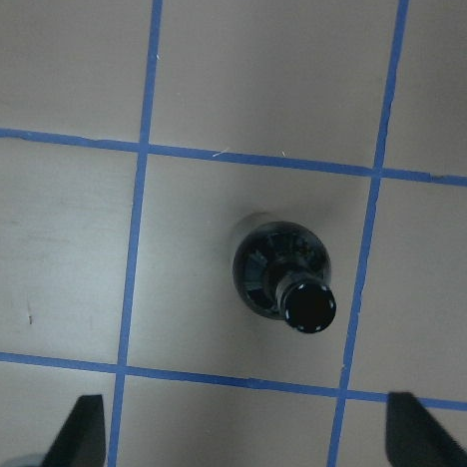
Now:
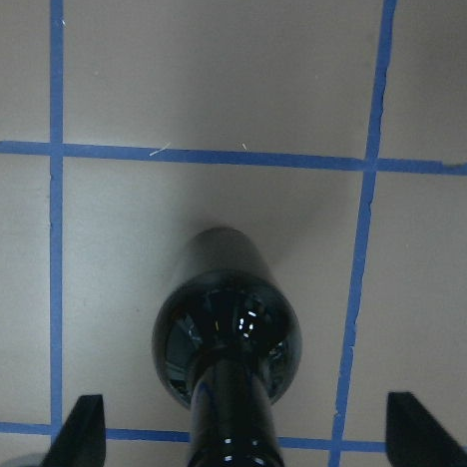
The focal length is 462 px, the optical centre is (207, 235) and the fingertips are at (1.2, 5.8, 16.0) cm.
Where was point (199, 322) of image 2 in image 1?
[265, 254]
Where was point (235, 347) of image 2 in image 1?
[296, 263]
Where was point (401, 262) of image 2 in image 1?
[397, 248]
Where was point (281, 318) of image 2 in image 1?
[321, 256]
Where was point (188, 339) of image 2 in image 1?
[258, 264]
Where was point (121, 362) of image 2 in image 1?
[177, 315]
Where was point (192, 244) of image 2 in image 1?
[240, 225]
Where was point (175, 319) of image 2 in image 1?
[248, 254]
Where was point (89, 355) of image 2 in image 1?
[153, 309]
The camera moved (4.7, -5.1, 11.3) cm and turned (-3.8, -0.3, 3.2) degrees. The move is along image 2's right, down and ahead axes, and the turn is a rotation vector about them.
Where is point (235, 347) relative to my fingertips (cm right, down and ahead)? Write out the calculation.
Match in image 1: (296, 263)
Lens distortion: small
With the camera's turn undone = (296, 263) rotated by (3.8, 0.3, -3.2) degrees = (299, 227)
Shift in y = 227 - 347 = -120 px
Pixels from centre = 227 - 235 = -8 px
Depth = (focal length * move down - pixels from centre * move ahead) / shift = (462 * (-5.1) - (-8) * 11.3) / (-120) = (-2356.2 - (-90.4)) / (-120) = -2265.8 / (-120) = 18.9 cm
Right of the camera = (x - centre x) * depth / focal length = (235 - 207) * 18.9 / 462 = 1.1 cm
Down from the camera = (y - centre y) * depth / focal length = (347 - 235) * 18.9 / 462 = 4.6 cm
From the fingertips = (right, down, depth) - fingertips = (1.1, 4.6, 18.9) - (1.2, 5.8, 16.0) = (-0.1, -1.2, 2.9) cm
Would closing now pinch that exact spot? no
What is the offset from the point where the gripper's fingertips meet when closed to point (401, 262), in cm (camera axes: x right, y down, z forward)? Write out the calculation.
Match in image 1: (397, 248)
Lens distortion: small
With the camera's turn undone = (397, 248) rotated by (3.8, 0.3, -3.2) degrees = (400, 207)
Shift in y = 207 - 262 = -55 px
Pixels from centre = 207 - 235 = -28 px
Depth = (focal length * move down - pixels from centre * move ahead) / shift = (462 * (-5.1) - (-28) * 11.3) / (-55) = (-2356.2 - (-316.4)) / (-55) = -2039.8 / (-55) = 37.1 cm
Right of the camera = (x - centre x) * depth / focal length = (401 - 207) * 37.1 / 462 = 15.6 cm
Down from the camera = (y - centre y) * depth / focal length = (262 - 235) * 37.1 / 462 = 2.2 cm
From the fingertips = (right, down, depth) - fingertips = (15.6, 2.2, 37.1) - (1.2, 5.8, 16.0) = (14.4, -3.6, 21.1) cm
Would closing now pinch that exact spot? no
